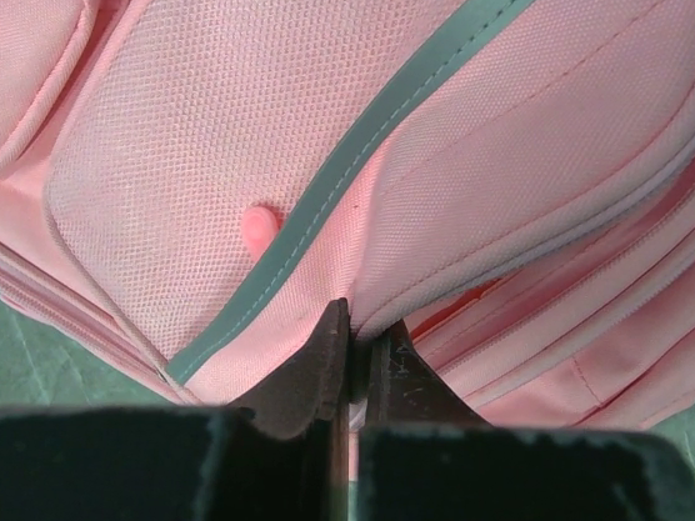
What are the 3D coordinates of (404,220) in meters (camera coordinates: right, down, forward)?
(0.014, -0.010, 0.129)

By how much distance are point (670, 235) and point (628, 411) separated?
0.259 ft

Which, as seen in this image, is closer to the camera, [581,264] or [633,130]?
[633,130]

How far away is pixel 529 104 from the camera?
0.126m

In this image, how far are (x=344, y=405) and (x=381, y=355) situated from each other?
0.084ft

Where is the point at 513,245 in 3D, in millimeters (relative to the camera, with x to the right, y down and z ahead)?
(36, -3, 114)

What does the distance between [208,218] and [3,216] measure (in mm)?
124

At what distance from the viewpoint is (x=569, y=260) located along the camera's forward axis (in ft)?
0.529

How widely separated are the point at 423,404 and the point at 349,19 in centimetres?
13.1

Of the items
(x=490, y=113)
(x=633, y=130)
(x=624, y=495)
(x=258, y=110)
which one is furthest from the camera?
(x=258, y=110)

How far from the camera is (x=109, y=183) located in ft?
0.697

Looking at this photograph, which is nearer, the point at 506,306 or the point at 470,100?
the point at 470,100

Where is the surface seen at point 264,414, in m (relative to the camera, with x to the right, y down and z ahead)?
(-0.011, 0.021, 0.077)

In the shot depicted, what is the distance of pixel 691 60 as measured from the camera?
10.7 centimetres

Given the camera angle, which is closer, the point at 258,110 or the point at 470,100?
the point at 470,100

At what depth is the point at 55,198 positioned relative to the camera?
0.225m

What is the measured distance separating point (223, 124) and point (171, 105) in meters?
0.020

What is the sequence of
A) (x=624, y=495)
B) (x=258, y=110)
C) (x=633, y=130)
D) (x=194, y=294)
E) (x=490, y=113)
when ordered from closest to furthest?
(x=624, y=495), (x=633, y=130), (x=490, y=113), (x=258, y=110), (x=194, y=294)

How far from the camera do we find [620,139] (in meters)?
0.109

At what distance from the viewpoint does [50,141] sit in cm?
24.7

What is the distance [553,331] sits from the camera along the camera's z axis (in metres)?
0.170

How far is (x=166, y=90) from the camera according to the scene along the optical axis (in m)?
0.193

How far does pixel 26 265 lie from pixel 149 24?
0.141m
